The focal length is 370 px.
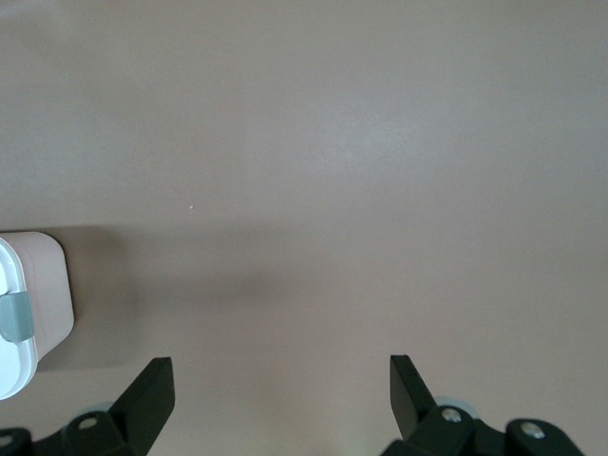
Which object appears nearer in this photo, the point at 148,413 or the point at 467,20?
the point at 148,413

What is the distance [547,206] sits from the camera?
61.6 centimetres

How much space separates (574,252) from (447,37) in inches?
16.55

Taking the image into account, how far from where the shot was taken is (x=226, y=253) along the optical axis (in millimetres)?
628

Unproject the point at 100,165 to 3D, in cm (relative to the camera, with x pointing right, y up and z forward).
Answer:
(-34.2, 10.6, 60.5)

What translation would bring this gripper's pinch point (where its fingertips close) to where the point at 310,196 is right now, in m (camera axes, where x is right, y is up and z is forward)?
(0.017, 0.115, 0.449)

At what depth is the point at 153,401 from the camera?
131 millimetres

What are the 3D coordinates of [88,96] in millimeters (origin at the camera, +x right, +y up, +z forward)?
(-351, 215, 589)

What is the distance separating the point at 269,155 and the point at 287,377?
1.295 ft

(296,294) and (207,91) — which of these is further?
(296,294)

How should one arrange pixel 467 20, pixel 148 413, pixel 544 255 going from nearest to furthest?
1. pixel 148 413
2. pixel 467 20
3. pixel 544 255

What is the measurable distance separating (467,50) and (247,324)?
0.581 metres

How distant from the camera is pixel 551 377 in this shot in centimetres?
66.2

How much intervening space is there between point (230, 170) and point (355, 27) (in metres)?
0.301

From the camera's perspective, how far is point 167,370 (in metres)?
0.157

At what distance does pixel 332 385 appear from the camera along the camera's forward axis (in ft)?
2.181

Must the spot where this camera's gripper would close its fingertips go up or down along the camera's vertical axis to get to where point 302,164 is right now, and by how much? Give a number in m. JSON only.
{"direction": "up", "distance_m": 0.166}

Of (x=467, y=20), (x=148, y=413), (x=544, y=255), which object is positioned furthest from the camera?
(x=544, y=255)

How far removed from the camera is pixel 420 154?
1.978 ft

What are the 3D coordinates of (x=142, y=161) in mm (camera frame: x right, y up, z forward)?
(-269, 113, 604)

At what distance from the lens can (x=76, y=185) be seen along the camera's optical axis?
2.001 feet

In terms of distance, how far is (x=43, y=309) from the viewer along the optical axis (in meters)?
0.537

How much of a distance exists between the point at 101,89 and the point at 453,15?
1.877 ft

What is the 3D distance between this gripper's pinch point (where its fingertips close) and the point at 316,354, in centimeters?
52.0

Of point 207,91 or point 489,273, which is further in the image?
point 489,273

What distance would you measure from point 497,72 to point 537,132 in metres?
0.118

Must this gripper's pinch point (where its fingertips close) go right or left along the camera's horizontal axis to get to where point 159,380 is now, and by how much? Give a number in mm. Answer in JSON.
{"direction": "left", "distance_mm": 44}
